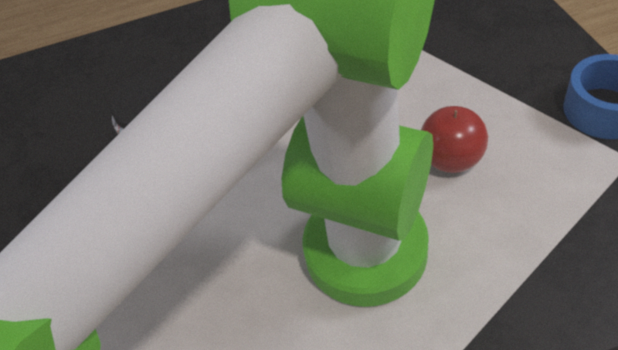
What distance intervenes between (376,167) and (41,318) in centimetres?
27.6

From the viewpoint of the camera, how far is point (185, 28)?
997 millimetres

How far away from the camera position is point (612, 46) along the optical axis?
1820 mm

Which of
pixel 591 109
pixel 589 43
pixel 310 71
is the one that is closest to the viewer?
pixel 310 71

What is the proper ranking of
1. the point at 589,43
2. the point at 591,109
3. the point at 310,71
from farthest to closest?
the point at 589,43
the point at 591,109
the point at 310,71

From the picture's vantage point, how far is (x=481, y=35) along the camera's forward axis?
90.7cm

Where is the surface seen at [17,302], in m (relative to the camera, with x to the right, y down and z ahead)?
(-0.173, 0.075, 0.384)

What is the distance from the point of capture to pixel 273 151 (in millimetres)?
814

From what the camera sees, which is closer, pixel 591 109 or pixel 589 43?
pixel 591 109

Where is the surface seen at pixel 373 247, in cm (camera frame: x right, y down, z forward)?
(6.3, 7.0, 62.7)

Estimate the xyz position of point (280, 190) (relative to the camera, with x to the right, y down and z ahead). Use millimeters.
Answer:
(-35, 18, 774)

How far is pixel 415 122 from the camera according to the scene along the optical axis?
81.7cm

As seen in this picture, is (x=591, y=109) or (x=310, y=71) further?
(x=591, y=109)

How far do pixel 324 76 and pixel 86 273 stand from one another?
0.623 ft

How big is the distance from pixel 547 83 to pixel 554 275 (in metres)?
0.29

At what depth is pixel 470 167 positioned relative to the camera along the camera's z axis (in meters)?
0.73

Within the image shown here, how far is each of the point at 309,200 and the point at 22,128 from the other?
51.8 cm

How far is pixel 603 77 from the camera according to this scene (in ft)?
2.64

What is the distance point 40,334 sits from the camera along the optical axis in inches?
15.07

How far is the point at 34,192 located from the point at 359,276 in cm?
43.9

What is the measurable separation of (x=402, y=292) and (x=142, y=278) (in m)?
0.32

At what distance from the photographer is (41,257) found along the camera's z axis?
1.270ft
